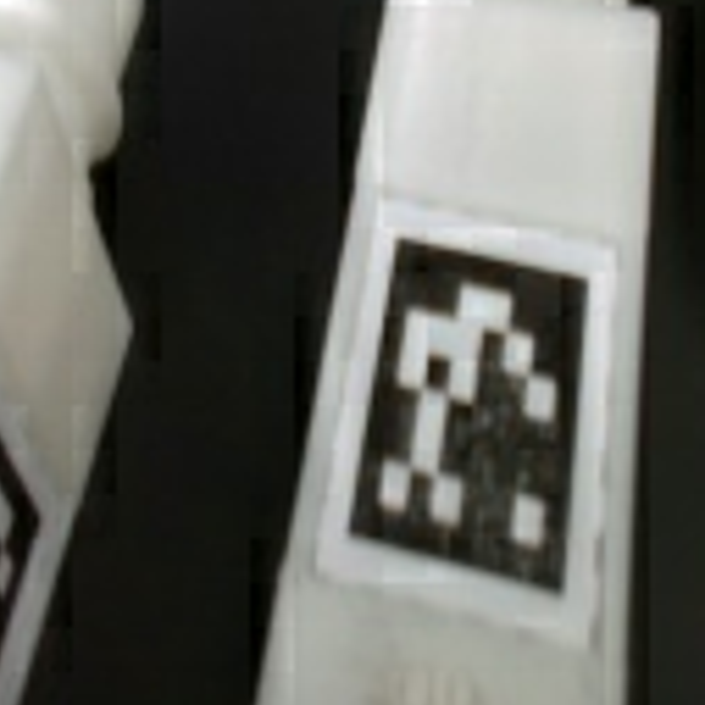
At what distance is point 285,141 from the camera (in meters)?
0.137

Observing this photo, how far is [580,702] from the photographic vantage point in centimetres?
7.1

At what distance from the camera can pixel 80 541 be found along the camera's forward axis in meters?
0.119

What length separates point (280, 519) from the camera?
11.5 centimetres

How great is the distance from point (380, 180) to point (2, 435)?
47 millimetres

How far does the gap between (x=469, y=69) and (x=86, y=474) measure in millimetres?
61

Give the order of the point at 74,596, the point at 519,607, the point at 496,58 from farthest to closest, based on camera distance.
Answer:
the point at 74,596 > the point at 496,58 > the point at 519,607

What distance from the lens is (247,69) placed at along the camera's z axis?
143 millimetres

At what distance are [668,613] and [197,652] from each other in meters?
0.058

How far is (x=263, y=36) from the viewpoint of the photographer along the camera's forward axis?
14.5cm

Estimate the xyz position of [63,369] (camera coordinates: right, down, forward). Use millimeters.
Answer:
(-36, 1, 115)

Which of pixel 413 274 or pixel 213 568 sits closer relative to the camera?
pixel 413 274

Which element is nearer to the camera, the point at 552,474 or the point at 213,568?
the point at 552,474

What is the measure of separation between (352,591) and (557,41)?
42 mm

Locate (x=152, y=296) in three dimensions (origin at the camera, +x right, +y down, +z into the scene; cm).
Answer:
(-2.9, -0.5, 13.1)

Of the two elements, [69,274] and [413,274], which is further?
[69,274]

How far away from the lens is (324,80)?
0.140 meters

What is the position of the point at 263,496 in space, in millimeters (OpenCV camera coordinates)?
(-12, 11, 117)

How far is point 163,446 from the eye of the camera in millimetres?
122

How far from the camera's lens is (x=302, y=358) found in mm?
123

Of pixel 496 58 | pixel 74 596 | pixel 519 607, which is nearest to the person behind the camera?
pixel 519 607

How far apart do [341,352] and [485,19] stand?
0.029 metres
